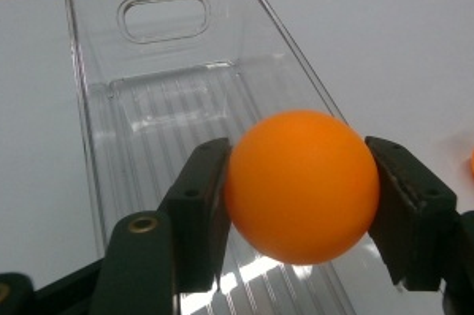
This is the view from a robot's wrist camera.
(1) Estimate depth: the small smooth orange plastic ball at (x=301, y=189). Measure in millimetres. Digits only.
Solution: 69
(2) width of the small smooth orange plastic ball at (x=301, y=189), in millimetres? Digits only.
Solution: 34
